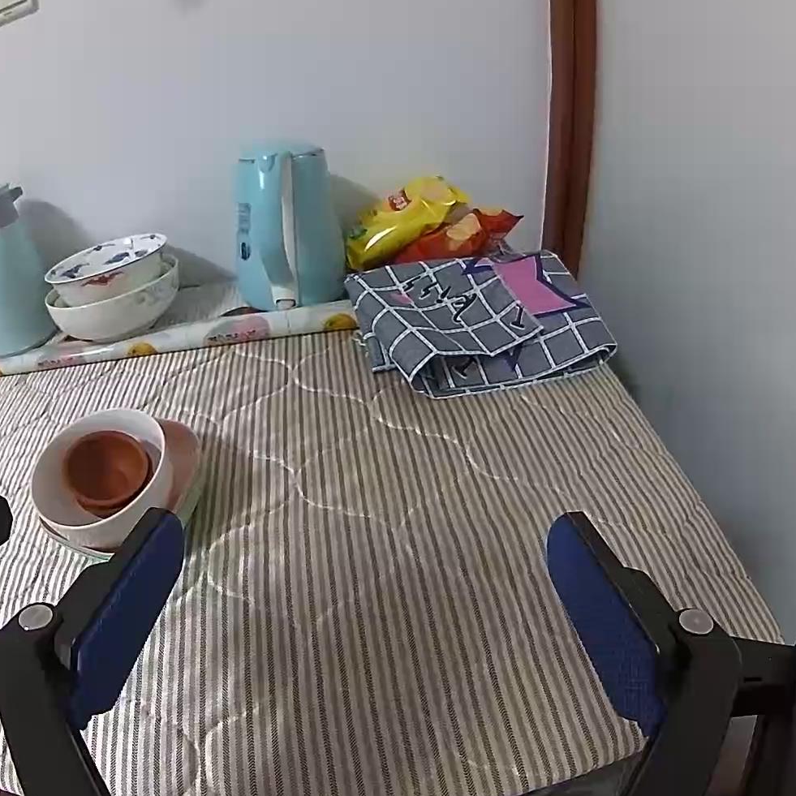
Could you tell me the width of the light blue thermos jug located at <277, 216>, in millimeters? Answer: About 127 mm, judging by the image.
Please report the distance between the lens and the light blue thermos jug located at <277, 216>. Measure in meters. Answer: About 0.51 m.
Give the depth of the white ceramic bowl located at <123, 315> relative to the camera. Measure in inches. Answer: Roughly 22 in.
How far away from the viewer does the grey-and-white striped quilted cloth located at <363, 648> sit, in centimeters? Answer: Estimated at 30 cm.
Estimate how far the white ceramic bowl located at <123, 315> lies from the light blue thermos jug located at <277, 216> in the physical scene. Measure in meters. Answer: The distance is about 0.23 m.
